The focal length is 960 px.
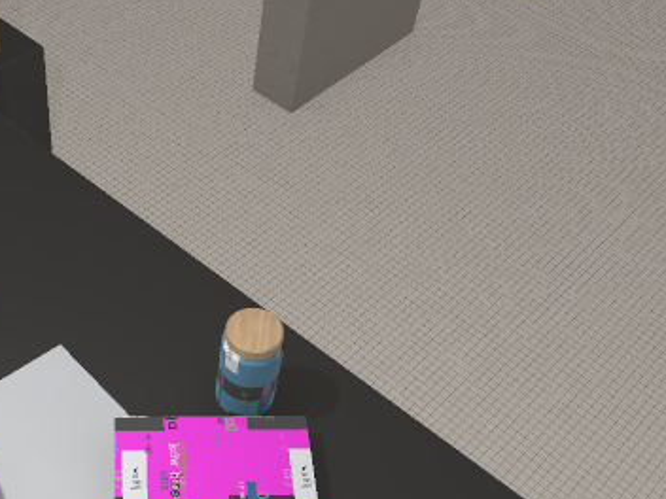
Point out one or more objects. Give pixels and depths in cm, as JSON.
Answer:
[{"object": "book", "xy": [214, 484], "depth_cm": 93.2}, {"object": "jar", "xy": [250, 361], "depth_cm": 96.5}]

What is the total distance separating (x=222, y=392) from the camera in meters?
1.018

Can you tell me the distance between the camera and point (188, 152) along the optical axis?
2739mm

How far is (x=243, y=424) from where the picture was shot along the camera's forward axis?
989mm

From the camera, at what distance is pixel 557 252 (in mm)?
2680
